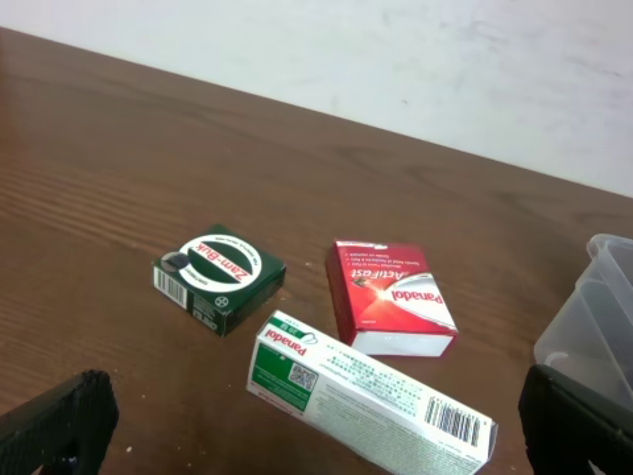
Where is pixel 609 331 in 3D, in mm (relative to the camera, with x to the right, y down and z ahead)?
(167, 54, 244)

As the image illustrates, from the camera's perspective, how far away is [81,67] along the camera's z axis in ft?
1.81

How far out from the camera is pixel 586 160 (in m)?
0.56

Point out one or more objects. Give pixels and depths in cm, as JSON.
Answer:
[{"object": "red box", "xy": [391, 297], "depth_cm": 29.1}, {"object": "long white-and-green box", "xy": [371, 391], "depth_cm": 20.6}, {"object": "green square box", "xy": [219, 279], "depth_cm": 27.6}]

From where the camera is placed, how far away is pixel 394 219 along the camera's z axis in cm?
42.2

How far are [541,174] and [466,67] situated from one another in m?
0.18

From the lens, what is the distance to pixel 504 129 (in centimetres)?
56.0

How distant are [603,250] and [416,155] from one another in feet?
1.02

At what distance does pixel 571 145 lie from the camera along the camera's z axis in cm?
55.7

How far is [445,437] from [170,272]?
0.18m

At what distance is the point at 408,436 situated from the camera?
20.2 cm

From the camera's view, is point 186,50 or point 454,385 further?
point 186,50

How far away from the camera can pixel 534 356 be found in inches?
12.50

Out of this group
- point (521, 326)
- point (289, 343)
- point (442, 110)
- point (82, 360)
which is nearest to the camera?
point (289, 343)

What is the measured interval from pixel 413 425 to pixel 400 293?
109 millimetres

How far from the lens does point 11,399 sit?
0.22m

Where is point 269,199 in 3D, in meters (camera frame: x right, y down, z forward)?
(-0.044, -0.035, 0.405)

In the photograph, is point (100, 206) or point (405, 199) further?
point (405, 199)
